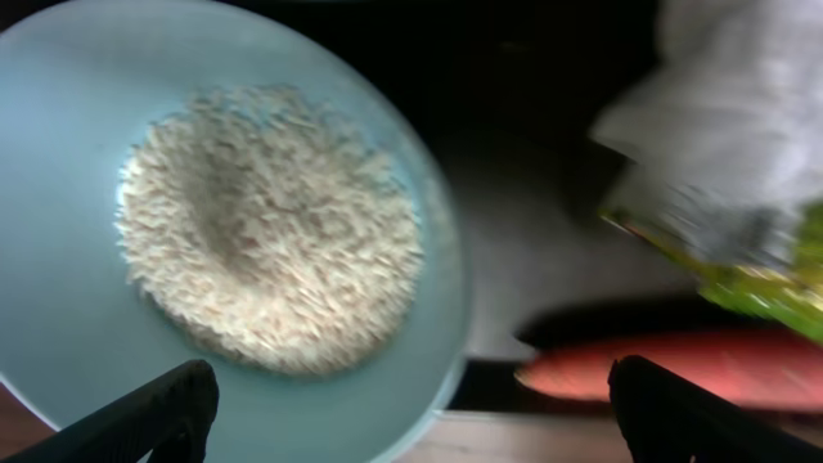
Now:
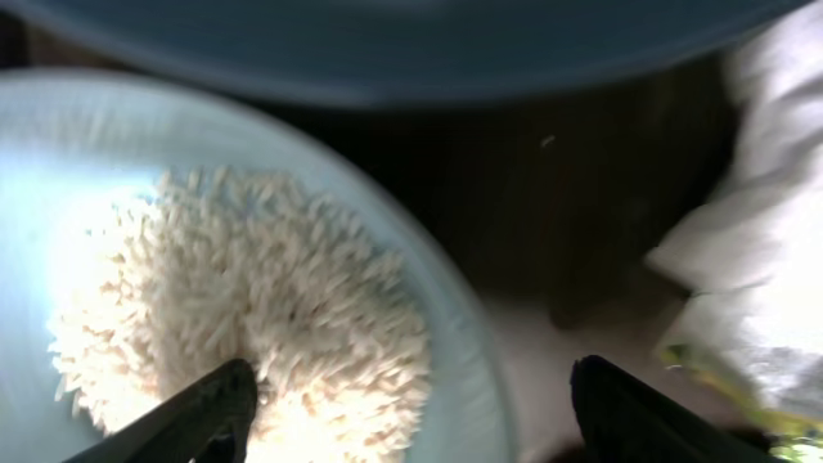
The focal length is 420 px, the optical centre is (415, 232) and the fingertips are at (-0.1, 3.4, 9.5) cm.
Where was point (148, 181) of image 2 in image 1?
[179, 100]
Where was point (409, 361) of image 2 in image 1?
[403, 241]
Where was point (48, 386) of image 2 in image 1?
[120, 273]
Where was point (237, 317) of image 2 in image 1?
[260, 208]
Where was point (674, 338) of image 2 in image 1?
[613, 207]
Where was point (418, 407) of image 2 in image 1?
[413, 279]
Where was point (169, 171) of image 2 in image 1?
[195, 90]
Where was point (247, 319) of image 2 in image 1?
[268, 210]
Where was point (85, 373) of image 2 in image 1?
[147, 262]
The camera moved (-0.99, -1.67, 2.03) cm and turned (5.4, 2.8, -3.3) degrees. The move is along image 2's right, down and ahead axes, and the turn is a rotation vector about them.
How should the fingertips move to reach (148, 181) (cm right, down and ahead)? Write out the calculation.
Same point in image 1: (179, 100)
Lens distortion: small
Corrected for the turn = (179, 100) rotated by (-5.4, -2.8, 3.3) degrees = (165, 125)
Disparity in y = 125 - 181 = -56 px
Pixels from centre = 125 - 232 = -107 px
Depth = (focal length * move down - pixels from centre * move ahead) / disparity = (420 * (-1.67) - (-107) * 2.03) / (-56) = (-701.4 - (-217.21)) / (-56) = -484.19 / (-56) = 8.6 cm
Right of the camera = (x - centre x) * depth / focal length = (148 - 415) * 8.6 / 420 = -5.5 cm
Down from the camera = (y - centre y) * depth / focal length = (181 - 232) * 8.6 / 420 = -1.0 cm
Offset = (right, down, depth) - fingertips = (-5.5, -1.0, 8.6) - (-0.1, 3.4, 9.5) = (-5.4, -4.4, -0.9) cm
Between the fingers? no
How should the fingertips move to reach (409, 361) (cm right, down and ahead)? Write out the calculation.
Same point in image 1: (403, 241)
Lens distortion: small
Corrected for the turn = (403, 241) rotated by (-5.4, -2.8, 3.3) degrees = (381, 280)
Disparity in y = 280 - 361 = -81 px
Pixels from centre = 280 - 232 = 48 px
Depth = (focal length * move down - pixels from centre * move ahead) / disparity = (420 * (-1.67) - 48 * 2.03) / (-81) = (-701.4 - 97.44) / (-81) = -798.84 / (-81) = 9.9 cm
Right of the camera = (x - centre x) * depth / focal length = (409 - 415) * 9.9 / 420 = -0.1 cm
Down from the camera = (y - centre y) * depth / focal length = (361 - 232) * 9.9 / 420 = 3.0 cm
Offset = (right, down, depth) - fingertips = (-0.1, 3.0, 9.9) - (-0.1, 3.4, 9.5) = (0.0, -0.4, 0.4) cm
Between the fingers? yes
